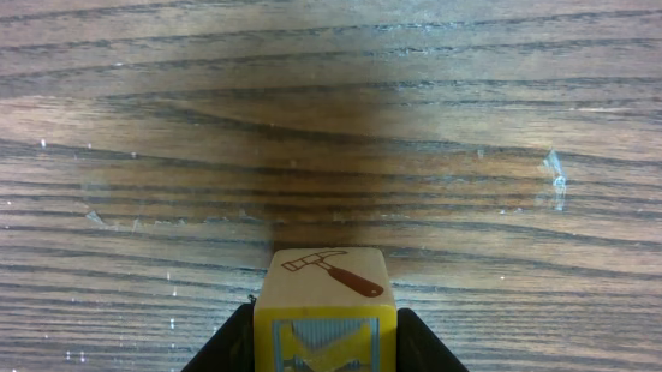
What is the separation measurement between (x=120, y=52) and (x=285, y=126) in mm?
45

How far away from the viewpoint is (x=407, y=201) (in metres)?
0.106

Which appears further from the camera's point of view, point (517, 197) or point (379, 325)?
point (517, 197)

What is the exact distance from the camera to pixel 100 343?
0.119 m

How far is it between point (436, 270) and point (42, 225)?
11.2cm

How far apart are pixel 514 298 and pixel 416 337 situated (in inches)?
2.06

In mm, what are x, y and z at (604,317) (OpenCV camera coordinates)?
(81, 39, 113)

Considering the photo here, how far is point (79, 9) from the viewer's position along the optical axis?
0.318 ft

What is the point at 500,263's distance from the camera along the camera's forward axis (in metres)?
0.110

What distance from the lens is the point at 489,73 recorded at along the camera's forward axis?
0.098 metres

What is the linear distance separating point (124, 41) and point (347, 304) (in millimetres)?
84

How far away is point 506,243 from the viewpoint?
0.355 ft

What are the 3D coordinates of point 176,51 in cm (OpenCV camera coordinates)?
(-3.9, -3.4, 9.9)

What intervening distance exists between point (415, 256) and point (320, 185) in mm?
34

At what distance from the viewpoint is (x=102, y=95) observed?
0.333 ft

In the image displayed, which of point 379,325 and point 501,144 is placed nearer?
point 379,325

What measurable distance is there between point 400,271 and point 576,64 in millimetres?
71

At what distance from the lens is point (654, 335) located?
114 mm

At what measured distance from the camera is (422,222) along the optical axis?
10.7 cm

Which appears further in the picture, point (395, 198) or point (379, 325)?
point (395, 198)

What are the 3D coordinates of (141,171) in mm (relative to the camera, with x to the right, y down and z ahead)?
(-51, -4, 106)
